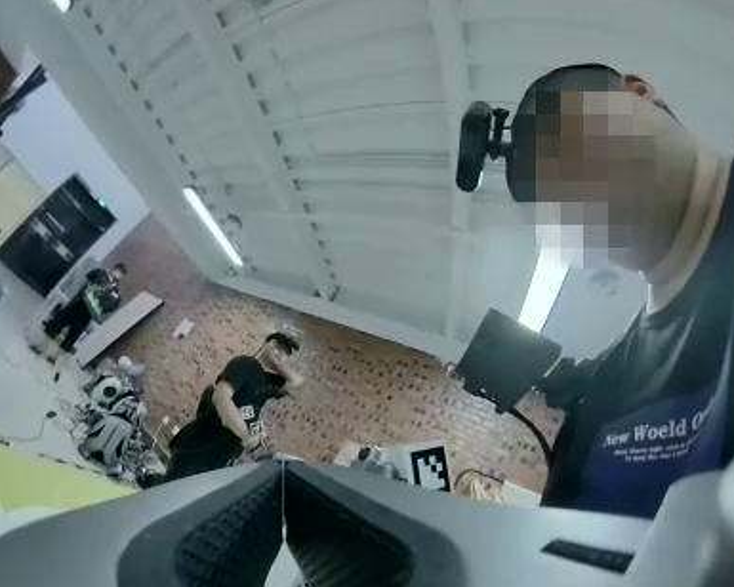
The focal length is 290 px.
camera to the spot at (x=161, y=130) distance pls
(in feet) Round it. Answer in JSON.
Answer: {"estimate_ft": 8}
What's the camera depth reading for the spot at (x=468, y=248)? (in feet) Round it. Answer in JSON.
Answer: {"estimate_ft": 7}
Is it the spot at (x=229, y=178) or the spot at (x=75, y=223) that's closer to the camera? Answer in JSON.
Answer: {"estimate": "spot at (x=229, y=178)"}
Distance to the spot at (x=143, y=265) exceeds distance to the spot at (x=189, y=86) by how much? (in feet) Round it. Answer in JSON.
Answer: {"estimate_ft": 11}
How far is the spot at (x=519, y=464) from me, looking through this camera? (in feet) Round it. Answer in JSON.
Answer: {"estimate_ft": 7}
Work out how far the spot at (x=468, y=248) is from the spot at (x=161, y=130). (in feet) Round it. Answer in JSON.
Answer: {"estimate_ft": 11}
